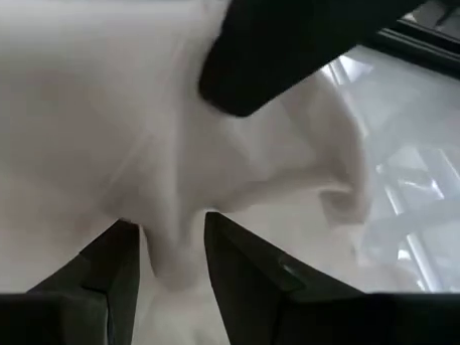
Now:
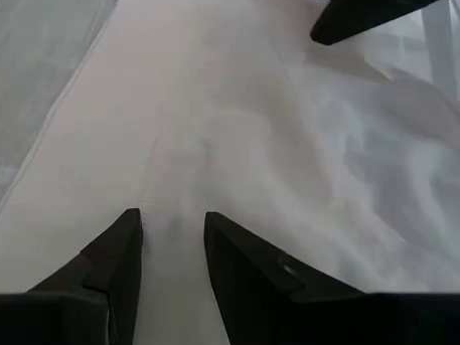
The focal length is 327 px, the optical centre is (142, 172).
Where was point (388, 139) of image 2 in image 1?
hidden
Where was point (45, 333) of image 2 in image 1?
on the gripper
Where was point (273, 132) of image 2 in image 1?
hidden
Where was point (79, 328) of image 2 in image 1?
on the gripper
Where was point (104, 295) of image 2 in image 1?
on the gripper
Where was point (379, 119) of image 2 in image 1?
hidden
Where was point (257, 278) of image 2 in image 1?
on the gripper
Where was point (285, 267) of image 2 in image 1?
on the gripper
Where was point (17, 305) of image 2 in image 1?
on the gripper
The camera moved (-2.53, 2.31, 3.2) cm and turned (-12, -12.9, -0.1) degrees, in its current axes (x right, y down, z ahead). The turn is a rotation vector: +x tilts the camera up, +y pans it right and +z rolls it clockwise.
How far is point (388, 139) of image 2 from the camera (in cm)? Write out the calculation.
Same point in image 1: hidden, so can't triangulate
Depth by eye ~ 13.3 cm
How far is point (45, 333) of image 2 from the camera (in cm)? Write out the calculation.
Same point in image 1: it moves with the camera, so can't triangulate
Depth by eye ~ 3.6 cm
